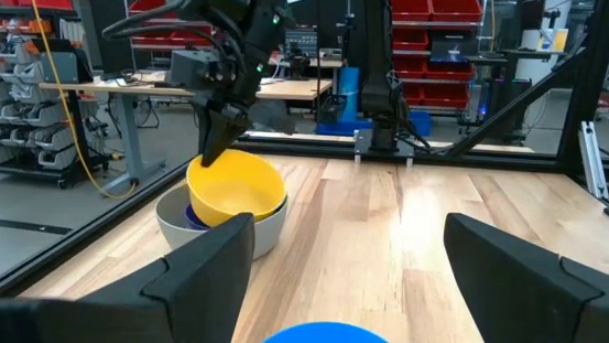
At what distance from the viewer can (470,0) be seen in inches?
133.88

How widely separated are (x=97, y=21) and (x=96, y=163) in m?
2.267

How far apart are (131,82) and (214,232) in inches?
104.20

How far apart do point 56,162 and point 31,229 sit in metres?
0.681

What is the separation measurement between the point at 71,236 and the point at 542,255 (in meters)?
0.508

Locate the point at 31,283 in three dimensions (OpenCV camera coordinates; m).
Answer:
(-0.286, 0.118, 0.383)

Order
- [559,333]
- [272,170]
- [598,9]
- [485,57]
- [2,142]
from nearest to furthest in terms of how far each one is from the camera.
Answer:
[559,333] → [272,170] → [598,9] → [2,142] → [485,57]

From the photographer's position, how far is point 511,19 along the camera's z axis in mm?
3493

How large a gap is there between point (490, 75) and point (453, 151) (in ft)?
10.881

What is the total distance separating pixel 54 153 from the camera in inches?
105.50

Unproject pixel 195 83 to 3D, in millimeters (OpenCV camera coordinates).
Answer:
(-114, -92, 378)

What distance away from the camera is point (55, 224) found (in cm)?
222.5

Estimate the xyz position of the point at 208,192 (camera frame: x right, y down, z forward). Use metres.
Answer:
(-0.121, 0.026, 0.458)

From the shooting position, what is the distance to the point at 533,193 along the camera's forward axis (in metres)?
0.597

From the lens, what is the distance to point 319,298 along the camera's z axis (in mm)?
361

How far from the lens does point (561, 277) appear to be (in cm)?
6.4

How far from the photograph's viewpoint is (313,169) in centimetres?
71.0

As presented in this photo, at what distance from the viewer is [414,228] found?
488 mm

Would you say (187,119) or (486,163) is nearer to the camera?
(486,163)

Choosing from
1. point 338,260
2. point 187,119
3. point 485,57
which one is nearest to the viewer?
point 338,260

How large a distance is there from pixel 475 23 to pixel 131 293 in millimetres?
4029

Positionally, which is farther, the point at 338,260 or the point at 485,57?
the point at 485,57

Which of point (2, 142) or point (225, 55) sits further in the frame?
point (2, 142)
